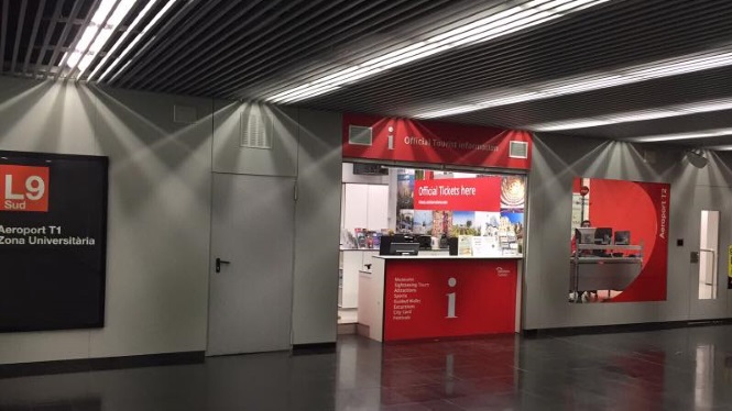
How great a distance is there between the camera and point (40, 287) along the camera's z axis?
271 inches

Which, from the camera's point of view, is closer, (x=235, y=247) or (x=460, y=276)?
(x=235, y=247)

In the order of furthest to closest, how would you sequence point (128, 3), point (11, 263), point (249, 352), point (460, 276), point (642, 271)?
point (642, 271)
point (460, 276)
point (249, 352)
point (11, 263)
point (128, 3)

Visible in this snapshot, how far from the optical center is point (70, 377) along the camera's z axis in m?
6.61

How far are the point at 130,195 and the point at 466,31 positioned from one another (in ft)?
14.0

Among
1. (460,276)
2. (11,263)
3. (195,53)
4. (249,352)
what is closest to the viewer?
(195,53)

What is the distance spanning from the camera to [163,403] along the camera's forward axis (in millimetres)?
5797

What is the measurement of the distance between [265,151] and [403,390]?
10.7 ft

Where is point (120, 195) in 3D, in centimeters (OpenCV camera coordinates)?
(-262, -11, 723)

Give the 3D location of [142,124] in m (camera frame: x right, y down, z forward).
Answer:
(-2.42, -0.88, 7.34)

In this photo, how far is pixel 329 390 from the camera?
6398mm

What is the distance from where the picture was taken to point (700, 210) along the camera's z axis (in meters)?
11.5

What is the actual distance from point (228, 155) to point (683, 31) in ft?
16.3

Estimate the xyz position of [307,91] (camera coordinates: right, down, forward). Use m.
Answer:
(-0.62, -1.22, 7.22)

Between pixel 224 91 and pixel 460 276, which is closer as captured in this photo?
pixel 224 91

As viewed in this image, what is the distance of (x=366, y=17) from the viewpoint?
4.46m

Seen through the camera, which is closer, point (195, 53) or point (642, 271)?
point (195, 53)

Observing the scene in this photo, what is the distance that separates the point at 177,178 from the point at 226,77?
1.54m

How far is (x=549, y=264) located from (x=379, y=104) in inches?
154

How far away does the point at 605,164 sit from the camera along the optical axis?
10539mm

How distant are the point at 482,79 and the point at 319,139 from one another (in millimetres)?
2652

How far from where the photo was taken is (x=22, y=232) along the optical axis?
6.78m

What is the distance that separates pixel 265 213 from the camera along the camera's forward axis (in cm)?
807
